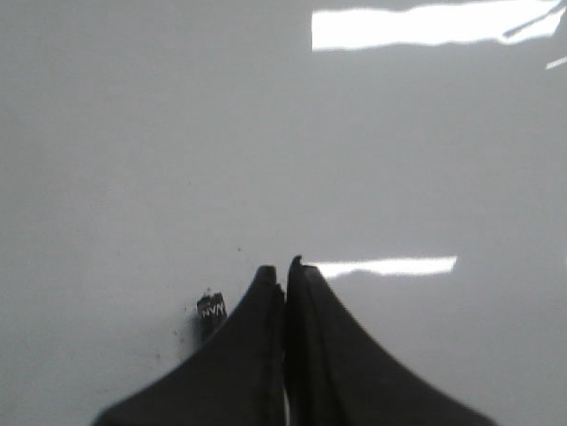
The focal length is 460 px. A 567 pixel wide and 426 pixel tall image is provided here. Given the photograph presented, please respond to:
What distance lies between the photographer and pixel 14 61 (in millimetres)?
396

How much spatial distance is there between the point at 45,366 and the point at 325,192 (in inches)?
9.79

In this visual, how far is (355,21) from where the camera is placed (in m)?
0.414

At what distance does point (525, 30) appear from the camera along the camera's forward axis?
0.415 m

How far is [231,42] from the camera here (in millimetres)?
407

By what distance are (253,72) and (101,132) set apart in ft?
0.451

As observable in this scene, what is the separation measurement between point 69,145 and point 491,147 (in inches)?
13.91

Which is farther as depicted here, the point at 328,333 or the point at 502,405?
the point at 502,405

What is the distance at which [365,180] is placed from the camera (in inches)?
15.17

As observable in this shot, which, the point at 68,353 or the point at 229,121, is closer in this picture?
the point at 68,353

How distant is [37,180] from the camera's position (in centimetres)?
37.6

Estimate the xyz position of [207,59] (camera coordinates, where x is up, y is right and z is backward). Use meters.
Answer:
(0.135, -0.067, -0.403)

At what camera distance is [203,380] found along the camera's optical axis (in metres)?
0.069

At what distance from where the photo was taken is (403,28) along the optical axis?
413 millimetres

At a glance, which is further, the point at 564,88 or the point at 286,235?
the point at 564,88

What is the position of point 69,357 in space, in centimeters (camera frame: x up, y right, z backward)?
(-10.6, -15.8, -35.3)

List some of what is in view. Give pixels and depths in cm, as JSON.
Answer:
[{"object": "whiteboard", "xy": [130, 129], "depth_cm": 38.7}]

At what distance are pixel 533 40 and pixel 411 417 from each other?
17.70 inches
